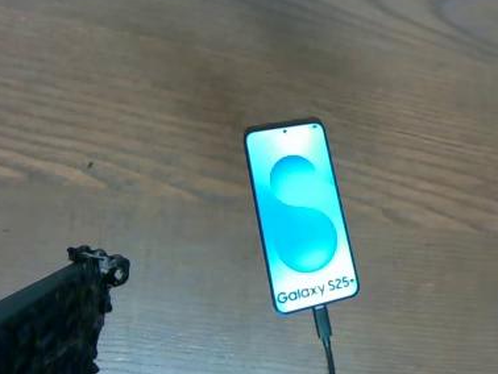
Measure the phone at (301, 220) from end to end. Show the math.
Actual span ≈ 16.0 cm
Edges: (283, 123), (318, 304)
Span in the image = √((318 − 283)² + (304 − 123)²) = 184 px
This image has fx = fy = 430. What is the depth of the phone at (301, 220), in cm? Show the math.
Depth = focal length × actual span / span in the image = 430 × 16.0 / 184 = 37.4 cm
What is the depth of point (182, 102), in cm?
38.5
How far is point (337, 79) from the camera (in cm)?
42.9
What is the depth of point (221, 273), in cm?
35.5
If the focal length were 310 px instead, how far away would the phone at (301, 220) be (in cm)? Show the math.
Depth = focal length × actual span / span in the image = 310 × 16.0 / 184 = 27.0 cm
